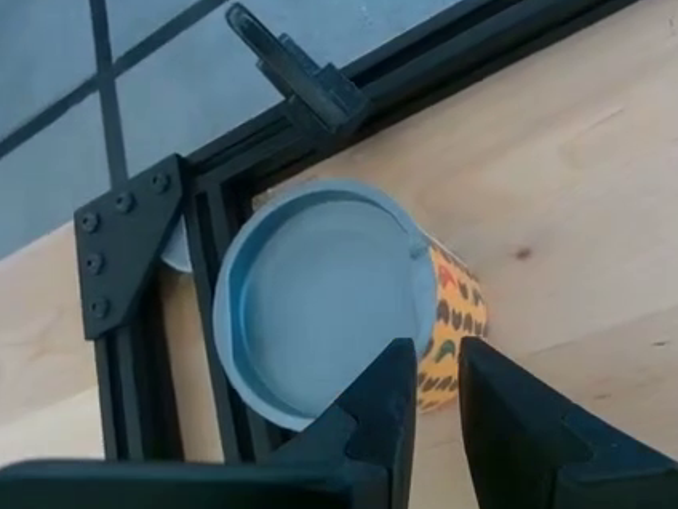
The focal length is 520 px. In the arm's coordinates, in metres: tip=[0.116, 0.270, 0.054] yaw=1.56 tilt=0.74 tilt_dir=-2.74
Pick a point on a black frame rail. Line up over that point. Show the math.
Black frame rail: at (342, 104)
Spot straight below the gripper: (486, 389)
Offset right in the picture ≈ -0.039 m
Offset up in the picture ≈ 0.096 m
Picture right, in the arm's axes = (cos(yaw), sin(yaw)) = (cos(1.56), sin(1.56)) = (0.011, 1.000)
Picture up, in the arm's axes = (-sin(yaw), cos(yaw)) = (-1.000, 0.011)
Move = offset right * picture right + offset up * picture up = -0.039 * (0.011, 1.000) + 0.096 * (-1.000, 0.011) = (-0.096, -0.038) m
Goal = tip + move = (0.116, 0.270) + (-0.096, -0.038) = (0.020, 0.232) m
Distance to move = sqrt((-0.096)^2 + (-0.038)^2) = 0.103 m
Already lined up (within 0.02 m)? 0.103 >= 0.02, so no
